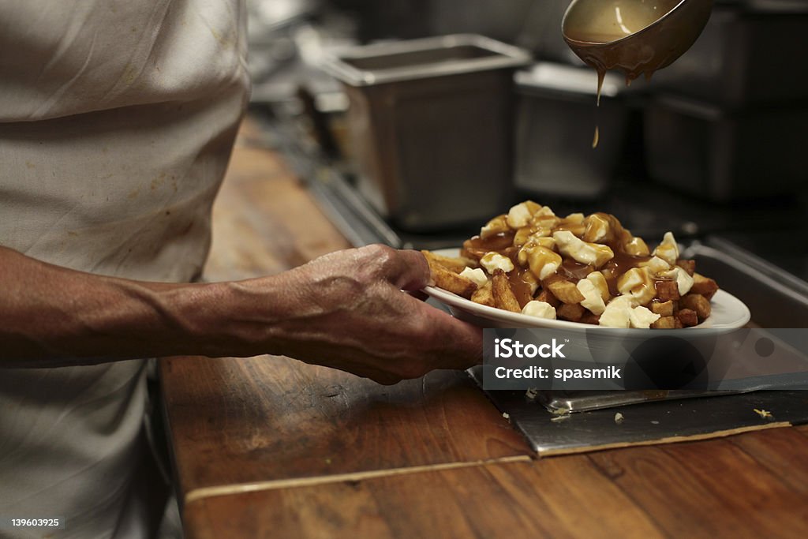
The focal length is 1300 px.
Determine the length of the white oval plate.
[a] 61 centimetres
[b] 24 centimetres
[c] 38 centimetres
Answer: [b] 24 centimetres
Determine the length of the cheese curd located at (582, 248).
[a] 5 centimetres
[b] 7 centimetres
Answer: [a] 5 centimetres
The stainless steel container located at (432, 127) and the cheese curd located at (582, 248): distance?
[a] 97 centimetres
[b] 44 centimetres
Answer: [b] 44 centimetres
Across, is the stainless steel container located at (432, 127) bigger than 40 centimetres?
[a] No
[b] Yes
Answer: [a] No
